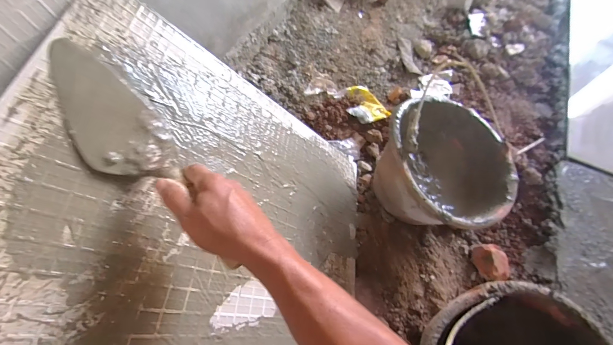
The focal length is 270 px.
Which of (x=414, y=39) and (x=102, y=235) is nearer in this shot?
(x=102, y=235)

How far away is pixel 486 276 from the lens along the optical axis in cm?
61.9

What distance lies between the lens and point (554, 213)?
0.690 m

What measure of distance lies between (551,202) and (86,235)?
0.963 metres

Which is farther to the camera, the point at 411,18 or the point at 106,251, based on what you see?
the point at 411,18

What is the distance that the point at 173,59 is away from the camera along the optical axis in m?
0.388

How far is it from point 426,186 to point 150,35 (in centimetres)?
56.7

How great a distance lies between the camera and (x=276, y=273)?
0.232m

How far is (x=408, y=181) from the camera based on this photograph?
0.497 meters

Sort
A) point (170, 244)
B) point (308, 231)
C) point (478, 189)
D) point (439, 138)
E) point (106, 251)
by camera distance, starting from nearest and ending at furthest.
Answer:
1. point (106, 251)
2. point (170, 244)
3. point (308, 231)
4. point (478, 189)
5. point (439, 138)

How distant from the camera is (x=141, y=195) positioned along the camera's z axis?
318 millimetres

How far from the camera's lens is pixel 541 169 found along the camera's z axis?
755 millimetres

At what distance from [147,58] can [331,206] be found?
0.416m

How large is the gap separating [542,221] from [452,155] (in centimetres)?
31.2

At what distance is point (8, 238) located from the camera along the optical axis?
23.2cm

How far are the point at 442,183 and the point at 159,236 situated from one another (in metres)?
0.582

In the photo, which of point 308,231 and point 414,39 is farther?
point 414,39

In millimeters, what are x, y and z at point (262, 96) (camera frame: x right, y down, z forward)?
(-82, -143, 511)

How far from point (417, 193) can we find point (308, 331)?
34.1 cm

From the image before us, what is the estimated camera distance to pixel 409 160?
60.0 cm

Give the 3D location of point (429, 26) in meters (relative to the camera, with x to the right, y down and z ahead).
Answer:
(0.479, -0.569, 1.056)

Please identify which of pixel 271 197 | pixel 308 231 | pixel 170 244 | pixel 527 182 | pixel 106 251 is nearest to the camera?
pixel 106 251

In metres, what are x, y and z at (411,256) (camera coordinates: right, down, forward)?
(0.244, 0.194, 0.627)
